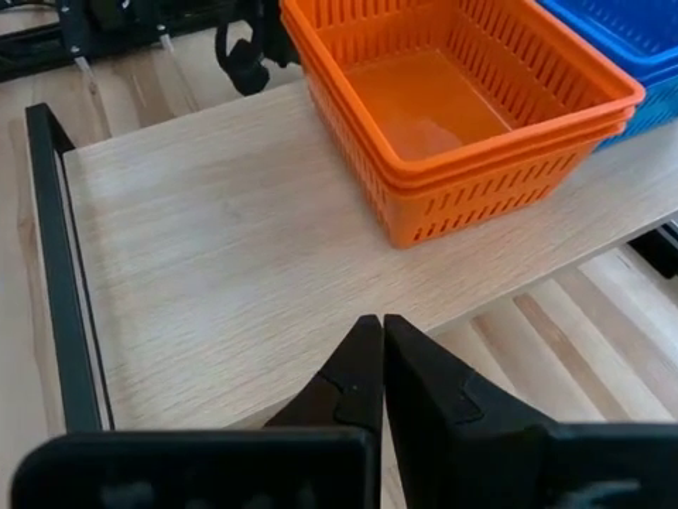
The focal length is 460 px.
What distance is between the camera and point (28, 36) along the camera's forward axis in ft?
1.947

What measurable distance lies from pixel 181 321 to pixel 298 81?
18.6 cm

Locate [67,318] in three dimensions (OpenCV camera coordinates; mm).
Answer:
(-105, 25, 177)

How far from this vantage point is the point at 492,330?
0.360 meters

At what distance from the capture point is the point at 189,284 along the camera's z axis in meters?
0.225

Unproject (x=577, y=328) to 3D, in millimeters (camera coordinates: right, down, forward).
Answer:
(189, 59, 360)

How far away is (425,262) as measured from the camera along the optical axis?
23.0 centimetres

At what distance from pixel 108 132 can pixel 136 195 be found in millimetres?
312

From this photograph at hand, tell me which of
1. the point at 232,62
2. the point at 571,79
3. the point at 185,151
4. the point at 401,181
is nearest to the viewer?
the point at 401,181

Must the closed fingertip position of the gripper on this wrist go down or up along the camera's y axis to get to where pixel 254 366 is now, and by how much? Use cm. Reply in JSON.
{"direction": "down", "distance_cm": 3.0}

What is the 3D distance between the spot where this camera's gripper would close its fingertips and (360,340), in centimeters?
2.1

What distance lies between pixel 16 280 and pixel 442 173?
15.59 inches

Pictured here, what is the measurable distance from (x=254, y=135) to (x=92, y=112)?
0.353 metres

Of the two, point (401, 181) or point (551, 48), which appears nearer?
point (401, 181)

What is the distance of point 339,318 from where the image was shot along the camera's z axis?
0.213m

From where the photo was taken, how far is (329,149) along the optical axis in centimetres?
27.8

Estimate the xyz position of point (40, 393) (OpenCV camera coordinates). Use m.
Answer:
(-0.225, 0.105, 0.344)

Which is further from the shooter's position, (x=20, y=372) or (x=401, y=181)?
(x=20, y=372)

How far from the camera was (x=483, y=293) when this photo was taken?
0.720 ft

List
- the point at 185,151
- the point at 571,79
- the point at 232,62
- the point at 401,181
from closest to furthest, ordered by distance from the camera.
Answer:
the point at 401,181
the point at 571,79
the point at 185,151
the point at 232,62

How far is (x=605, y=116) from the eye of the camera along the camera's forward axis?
18.8 centimetres

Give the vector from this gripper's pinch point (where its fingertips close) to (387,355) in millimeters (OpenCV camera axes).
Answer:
(-2, 0, -23)

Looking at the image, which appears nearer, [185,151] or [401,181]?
[401,181]

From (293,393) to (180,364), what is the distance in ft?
0.171

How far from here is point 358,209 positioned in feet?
0.820

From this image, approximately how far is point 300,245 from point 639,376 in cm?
28.1

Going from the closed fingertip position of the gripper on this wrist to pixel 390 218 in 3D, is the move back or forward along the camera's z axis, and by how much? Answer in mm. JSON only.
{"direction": "forward", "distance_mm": 101}
